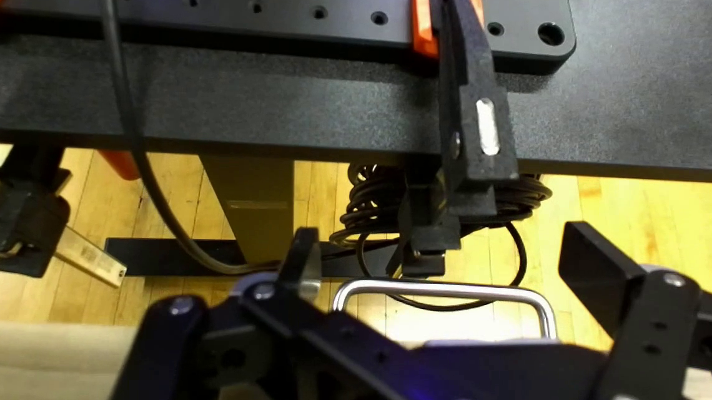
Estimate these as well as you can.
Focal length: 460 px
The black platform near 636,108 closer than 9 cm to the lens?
no
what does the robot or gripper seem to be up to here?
working near a clamp at the table edge
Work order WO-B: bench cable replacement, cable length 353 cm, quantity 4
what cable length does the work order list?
353 cm
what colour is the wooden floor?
The floor is a yellowish, light wood colour.
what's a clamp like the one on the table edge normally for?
It holds things firmly in place, such as fixing a part to a table.
